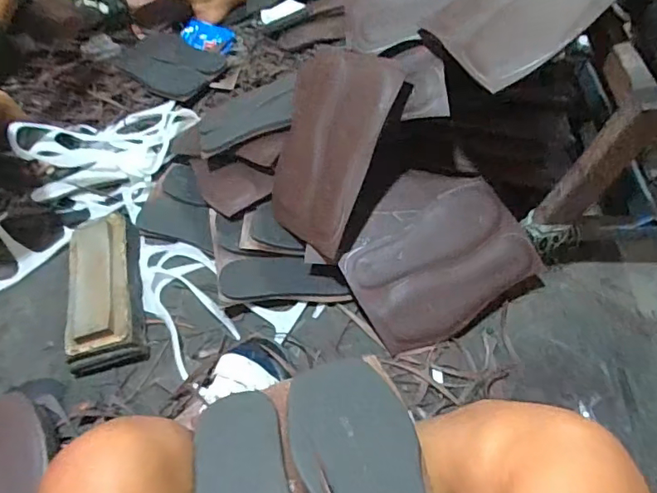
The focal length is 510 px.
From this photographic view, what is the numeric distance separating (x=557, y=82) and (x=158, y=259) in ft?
2.172

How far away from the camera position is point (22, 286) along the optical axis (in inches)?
30.74

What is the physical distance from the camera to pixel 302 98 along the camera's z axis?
750 mm

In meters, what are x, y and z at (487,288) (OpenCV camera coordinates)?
(0.211, 0.056, 0.680)

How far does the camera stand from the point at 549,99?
77.2 centimetres

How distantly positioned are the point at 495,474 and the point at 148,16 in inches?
48.46

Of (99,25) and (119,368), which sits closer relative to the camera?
(119,368)

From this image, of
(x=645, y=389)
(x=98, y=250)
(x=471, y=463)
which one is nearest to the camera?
(x=471, y=463)

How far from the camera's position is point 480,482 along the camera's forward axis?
306 mm

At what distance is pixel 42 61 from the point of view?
114.6cm

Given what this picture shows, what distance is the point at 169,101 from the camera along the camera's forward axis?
1.022 metres

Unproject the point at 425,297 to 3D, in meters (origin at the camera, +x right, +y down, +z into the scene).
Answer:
(0.129, 0.068, 0.680)

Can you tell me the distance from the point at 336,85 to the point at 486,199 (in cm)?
25.9

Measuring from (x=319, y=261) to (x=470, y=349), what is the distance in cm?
23.5

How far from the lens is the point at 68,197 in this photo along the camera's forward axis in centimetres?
88.7

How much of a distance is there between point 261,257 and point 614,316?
19.72 inches

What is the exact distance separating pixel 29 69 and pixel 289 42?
59.4 cm

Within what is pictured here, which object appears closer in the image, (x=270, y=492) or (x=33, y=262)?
(x=270, y=492)

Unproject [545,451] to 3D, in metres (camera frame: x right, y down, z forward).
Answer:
(0.123, 0.116, 0.291)

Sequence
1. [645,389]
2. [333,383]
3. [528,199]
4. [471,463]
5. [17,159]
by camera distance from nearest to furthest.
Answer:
[471,463] < [333,383] < [645,389] < [528,199] < [17,159]

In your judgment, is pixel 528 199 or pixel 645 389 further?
pixel 528 199

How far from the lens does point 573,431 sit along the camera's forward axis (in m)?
0.302

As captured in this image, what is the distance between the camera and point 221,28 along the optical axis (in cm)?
114.5
